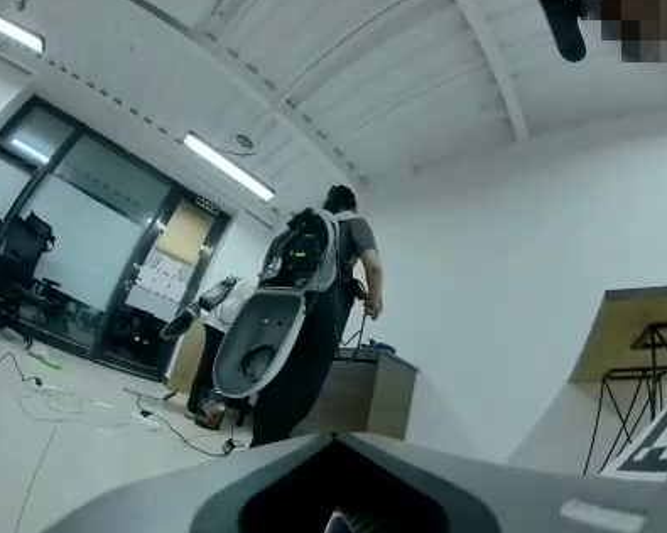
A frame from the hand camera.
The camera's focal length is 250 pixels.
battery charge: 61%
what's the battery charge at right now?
61%
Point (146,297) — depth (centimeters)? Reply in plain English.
The camera is 265 centimetres from point (146,297).
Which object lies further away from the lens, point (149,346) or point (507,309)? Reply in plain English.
Point (149,346) is the more distant one.
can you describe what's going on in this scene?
it's a tilted view of an office or workshop room with white walls and long ceiling lights. a person in dark clothes is standing with their back to the camera, wearing a bulky grey and black device on their back. there are cables on the floor, an office chair off to the left and a table edge on the right.
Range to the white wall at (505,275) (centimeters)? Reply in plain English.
Somewhere near 153 centimetres.
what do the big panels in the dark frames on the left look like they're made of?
they look like they're made of glass.
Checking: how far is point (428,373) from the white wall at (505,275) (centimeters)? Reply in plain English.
Looks like 83 centimetres.
